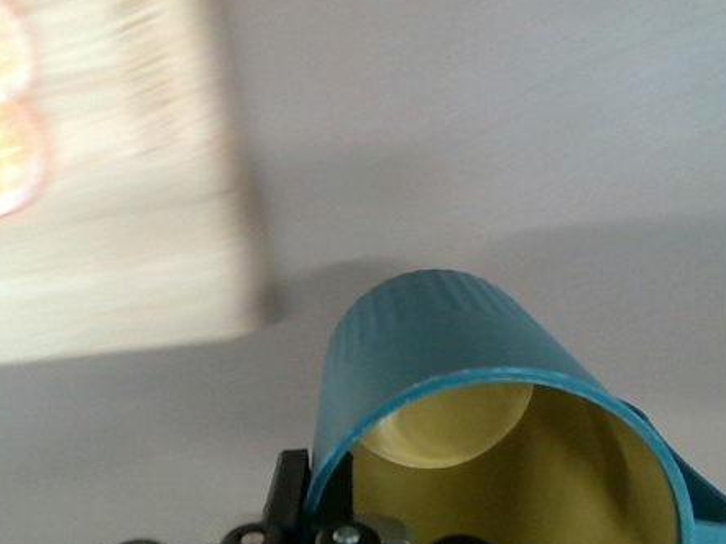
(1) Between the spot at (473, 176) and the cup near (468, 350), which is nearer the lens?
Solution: The cup near (468, 350).
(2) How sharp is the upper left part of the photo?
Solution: It is blurry, with visible motion smearing.
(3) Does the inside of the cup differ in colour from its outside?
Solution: Yes, it does
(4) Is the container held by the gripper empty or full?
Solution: Empty
